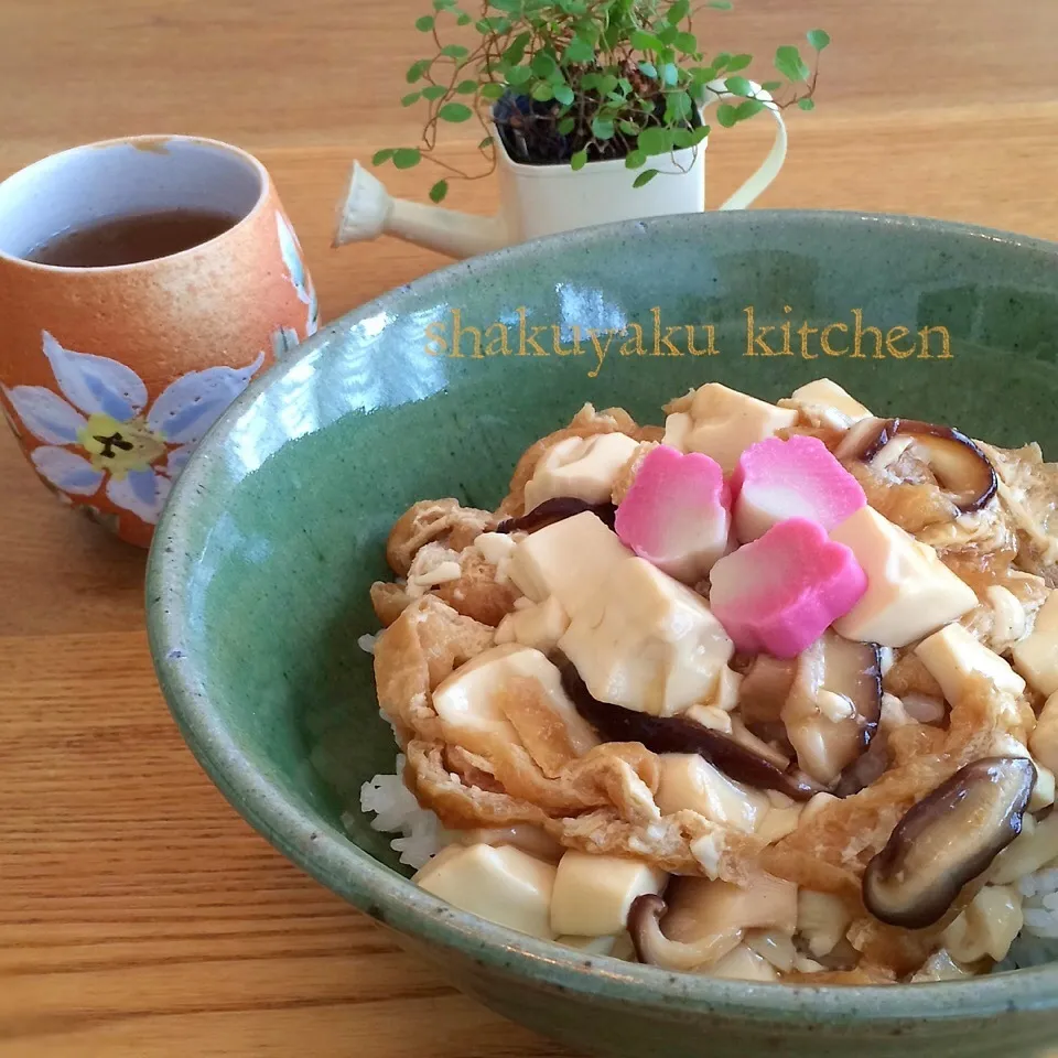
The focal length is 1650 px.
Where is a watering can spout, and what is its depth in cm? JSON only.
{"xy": [412, 222], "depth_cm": 44.9}
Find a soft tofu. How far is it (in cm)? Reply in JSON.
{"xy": [647, 641], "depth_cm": 32.4}
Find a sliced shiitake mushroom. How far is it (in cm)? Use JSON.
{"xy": [680, 740], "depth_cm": 32.3}
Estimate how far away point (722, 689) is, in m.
0.33
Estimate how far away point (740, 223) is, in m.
0.40
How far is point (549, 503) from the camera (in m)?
0.36
